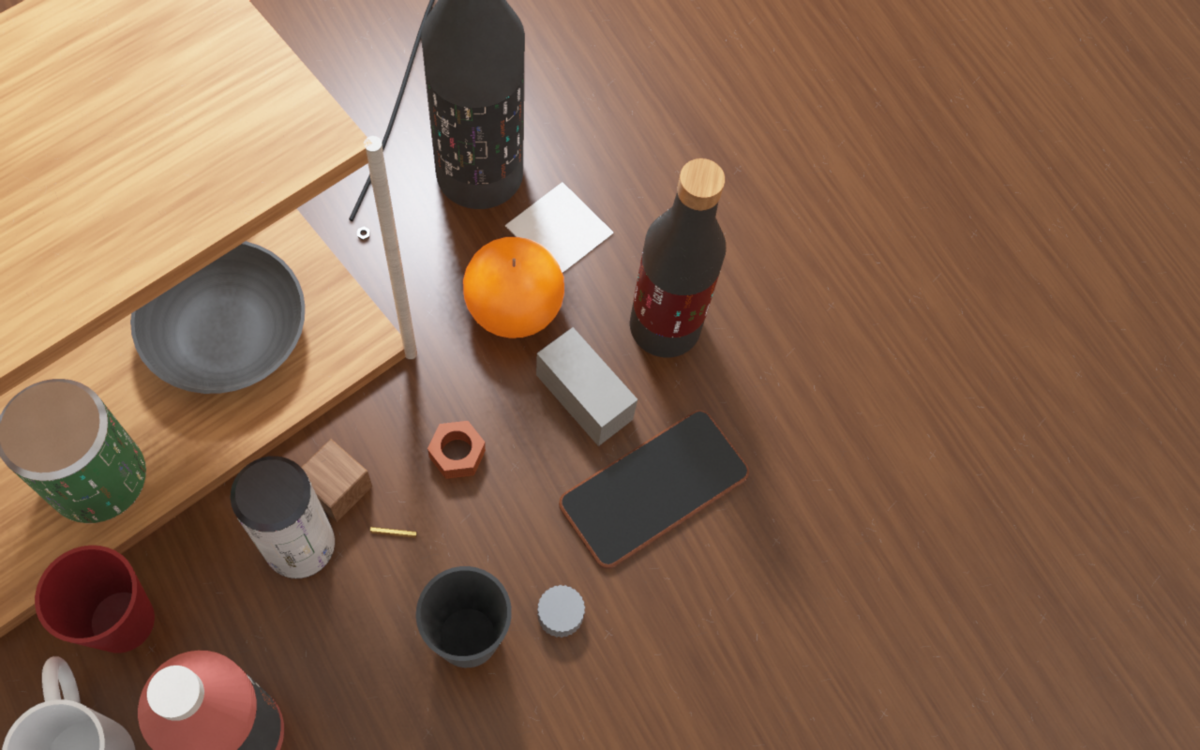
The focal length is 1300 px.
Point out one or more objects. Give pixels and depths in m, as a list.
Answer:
- mug (65,719): 0.906 m
- bottle (207,707): 0.787 m

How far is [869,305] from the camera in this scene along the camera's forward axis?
3.608ft

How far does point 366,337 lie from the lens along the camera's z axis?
1.042 m

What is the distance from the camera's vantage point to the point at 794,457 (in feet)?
3.420

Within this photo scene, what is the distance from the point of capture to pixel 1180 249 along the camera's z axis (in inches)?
44.86

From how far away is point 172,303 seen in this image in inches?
40.63

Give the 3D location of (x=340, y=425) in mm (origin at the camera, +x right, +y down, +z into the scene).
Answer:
(-205, 40, 1030)

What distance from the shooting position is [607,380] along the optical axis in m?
1.012

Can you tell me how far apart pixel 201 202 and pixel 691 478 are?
1.455 feet

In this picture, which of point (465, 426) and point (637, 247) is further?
point (637, 247)

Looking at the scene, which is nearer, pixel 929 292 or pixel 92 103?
pixel 92 103

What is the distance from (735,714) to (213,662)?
1.241 ft

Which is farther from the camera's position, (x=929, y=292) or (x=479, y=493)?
(x=929, y=292)

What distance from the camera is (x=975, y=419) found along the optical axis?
1.065 metres

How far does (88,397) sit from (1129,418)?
2.648 ft

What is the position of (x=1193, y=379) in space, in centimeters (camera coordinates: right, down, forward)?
(49.7, 0.4, 109.1)

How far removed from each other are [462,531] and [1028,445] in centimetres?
46.2

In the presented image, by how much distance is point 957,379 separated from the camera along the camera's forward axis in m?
1.078
